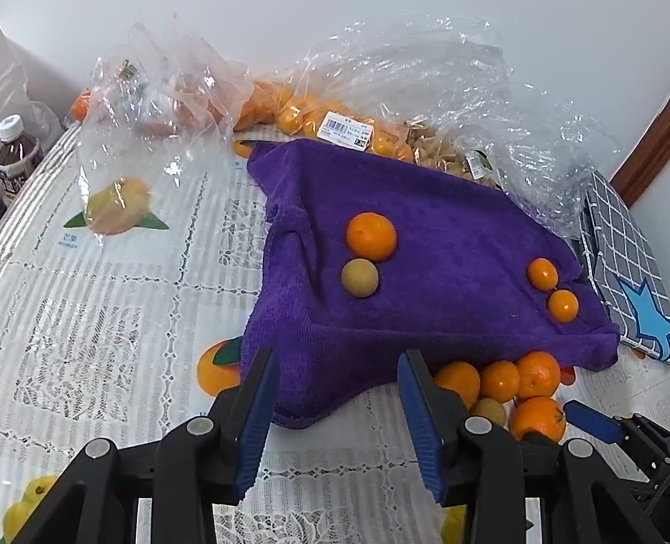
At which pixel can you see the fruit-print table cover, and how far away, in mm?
(114,330), 185 mm

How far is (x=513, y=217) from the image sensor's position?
38.8 centimetres

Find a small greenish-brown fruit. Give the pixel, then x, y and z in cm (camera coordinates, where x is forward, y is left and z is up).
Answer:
(360, 278), at (24.3, -1.7, -0.5)

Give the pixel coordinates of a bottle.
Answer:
(16, 157)

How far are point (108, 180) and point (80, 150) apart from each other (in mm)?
37

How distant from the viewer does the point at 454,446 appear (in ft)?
0.235

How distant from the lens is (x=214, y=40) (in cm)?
36.2

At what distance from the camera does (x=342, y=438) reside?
0.188 metres

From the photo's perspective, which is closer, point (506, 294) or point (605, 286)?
point (506, 294)

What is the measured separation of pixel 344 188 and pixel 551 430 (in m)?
0.274

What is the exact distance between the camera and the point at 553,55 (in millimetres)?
395

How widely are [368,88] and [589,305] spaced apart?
1.201ft

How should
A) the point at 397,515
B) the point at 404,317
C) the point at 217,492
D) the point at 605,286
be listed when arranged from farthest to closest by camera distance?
1. the point at 605,286
2. the point at 404,317
3. the point at 397,515
4. the point at 217,492

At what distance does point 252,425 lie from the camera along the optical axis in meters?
0.082

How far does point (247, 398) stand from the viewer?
89 mm

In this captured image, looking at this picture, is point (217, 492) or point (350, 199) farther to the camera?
point (350, 199)

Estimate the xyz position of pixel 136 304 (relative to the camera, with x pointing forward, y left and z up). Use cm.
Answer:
(20.0, 12.7, -2.1)

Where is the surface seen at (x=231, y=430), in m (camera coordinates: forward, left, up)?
(0.076, 0.025, -0.038)

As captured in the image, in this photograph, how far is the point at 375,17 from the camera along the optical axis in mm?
358

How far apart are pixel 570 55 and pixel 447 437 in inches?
23.92

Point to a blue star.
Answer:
[651, 318]

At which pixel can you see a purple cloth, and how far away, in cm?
[436, 238], 33.6 cm
